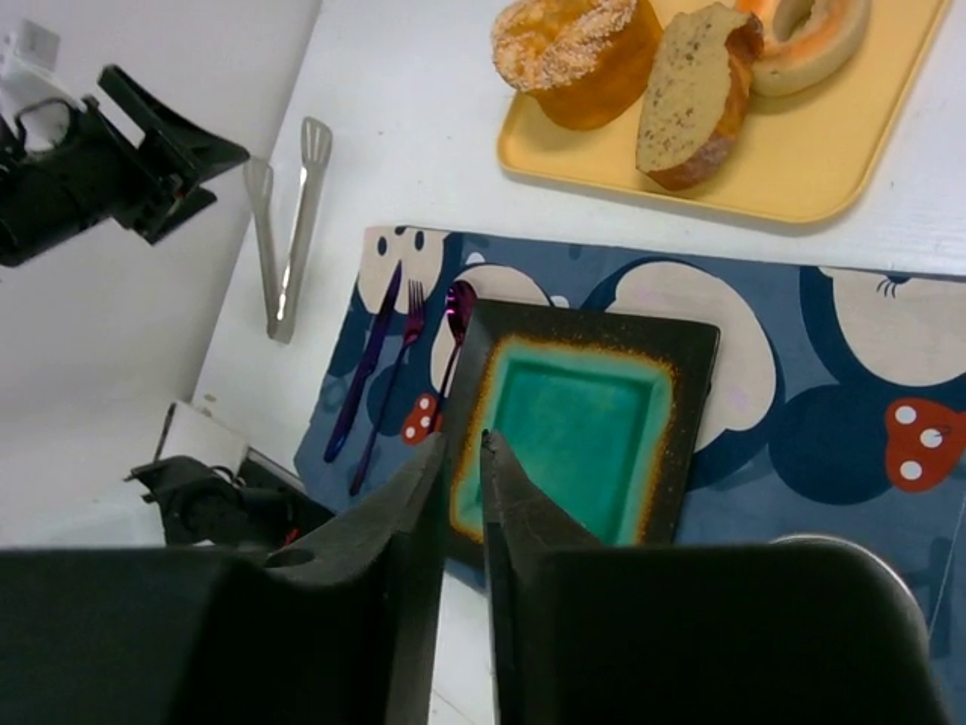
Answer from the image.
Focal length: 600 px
<question>Output the position of the slice relative to the camera: x, y, z in centimetres, axes x right, y down, z forward.</question>
<answer>[13.8, -17.7, 38.8]</answer>
<question>What are the camera-frame x, y, z coordinates of the bagel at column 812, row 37, in centimetres? The axes are x right, y down, z forward.</question>
<answer>[20.1, -20.3, 36.2]</answer>
